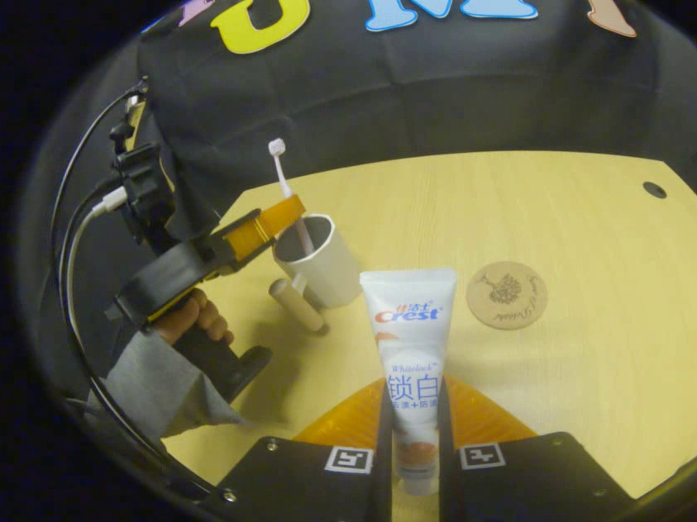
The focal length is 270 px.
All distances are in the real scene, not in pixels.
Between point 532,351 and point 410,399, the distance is 19.0 centimeters.
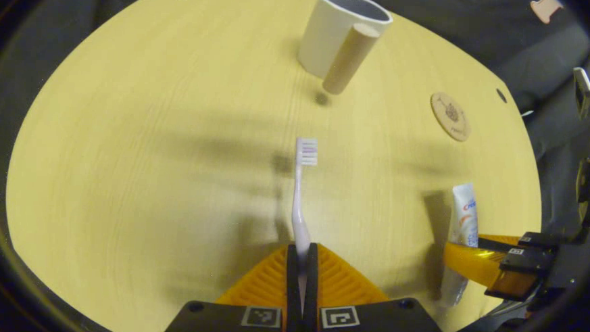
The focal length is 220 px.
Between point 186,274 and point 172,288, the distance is 2.2 centimeters.
